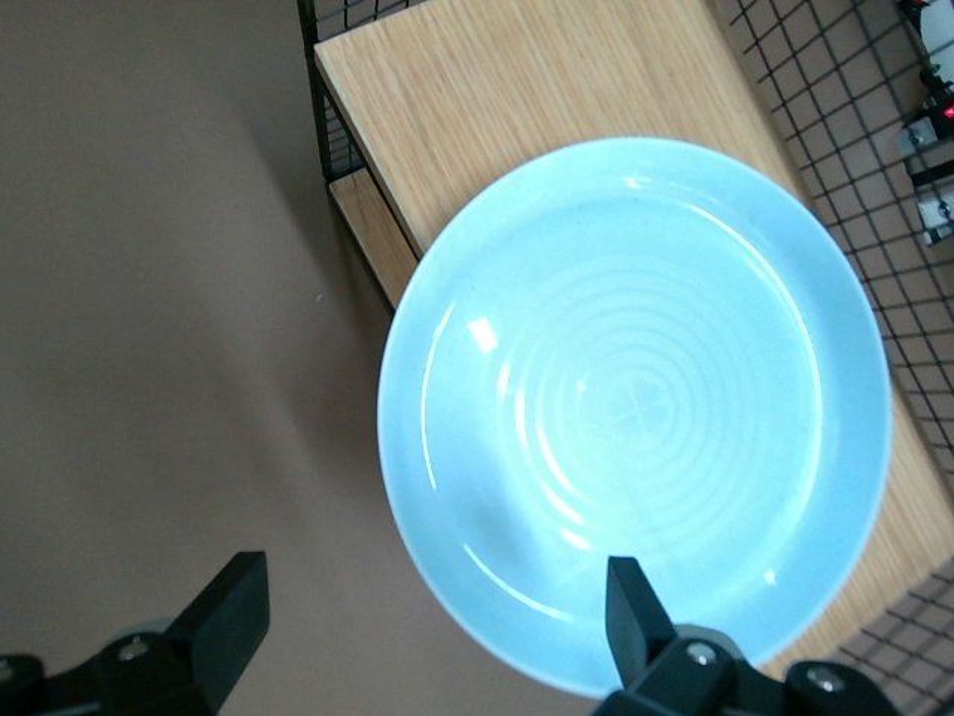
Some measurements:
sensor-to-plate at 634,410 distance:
206 mm
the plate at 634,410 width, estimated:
181 mm
